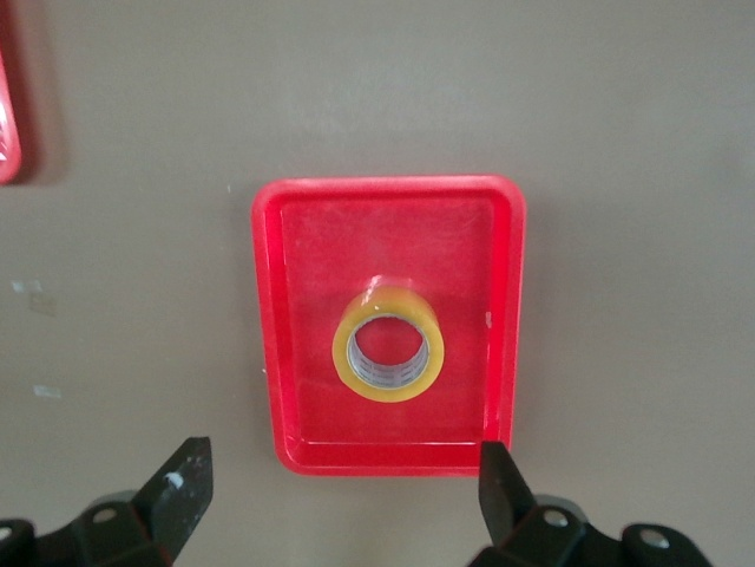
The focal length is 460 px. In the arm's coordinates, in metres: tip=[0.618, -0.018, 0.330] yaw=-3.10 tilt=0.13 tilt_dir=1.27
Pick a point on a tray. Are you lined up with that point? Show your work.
Tray: at (307, 455)
Where the gripper would land: (380, 267)
Offset right in the image: about -0.089 m
Offset up in the image: about -0.223 m
Image right, in the arm's axes = (cos(yaw), sin(yaw)) = (cos(-3.10), sin(-3.10)) = (-0.999, -0.042)
Image up, in the arm's axes = (-sin(yaw), cos(yaw)) = (0.042, -0.999)
Move = offset right * image right + offset up * image up = -0.089 * (-0.999, -0.042) + (-0.223) * (0.042, -0.999) = (0.080, 0.227) m
Goal = tip + move = (0.618, -0.018) + (0.080, 0.227) = (0.698, 0.209) m
Length of the move = sqrt(0.080^2 + 0.227^2) = 0.241 m
Lined up (within 0.02 m)? 0.241 >= 0.02, so no
